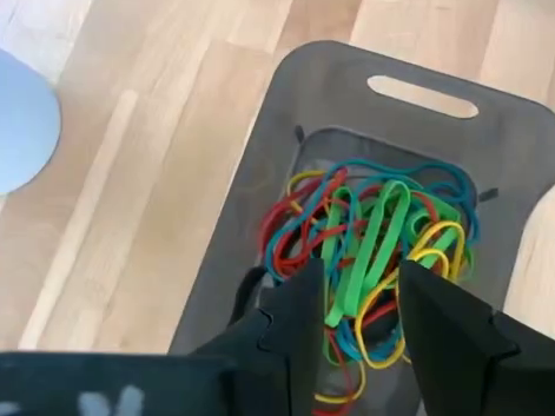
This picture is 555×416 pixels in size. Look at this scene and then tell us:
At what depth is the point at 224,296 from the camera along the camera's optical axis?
242mm

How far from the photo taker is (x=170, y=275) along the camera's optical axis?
25.0 centimetres

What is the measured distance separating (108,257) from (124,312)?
0.04 m

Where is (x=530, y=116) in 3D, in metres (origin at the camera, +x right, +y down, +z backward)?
(0.120, -0.044, -0.169)

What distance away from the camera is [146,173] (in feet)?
0.86

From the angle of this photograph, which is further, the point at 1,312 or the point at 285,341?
the point at 1,312

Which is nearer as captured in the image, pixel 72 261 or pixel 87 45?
pixel 72 261

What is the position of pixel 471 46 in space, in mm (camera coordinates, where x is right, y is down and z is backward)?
(134, -112, -251)

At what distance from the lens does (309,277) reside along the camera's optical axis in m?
0.09

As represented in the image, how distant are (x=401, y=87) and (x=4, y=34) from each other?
0.937 feet

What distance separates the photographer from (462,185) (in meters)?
0.23

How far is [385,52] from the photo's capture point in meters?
0.26

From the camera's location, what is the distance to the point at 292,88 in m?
0.19

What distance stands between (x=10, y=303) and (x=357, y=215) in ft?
0.75

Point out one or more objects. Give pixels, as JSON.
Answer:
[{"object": "slot handle", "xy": [422, 94]}]

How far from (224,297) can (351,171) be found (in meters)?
0.11

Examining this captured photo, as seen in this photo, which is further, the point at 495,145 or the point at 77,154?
the point at 77,154

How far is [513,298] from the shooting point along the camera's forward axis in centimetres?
22.1
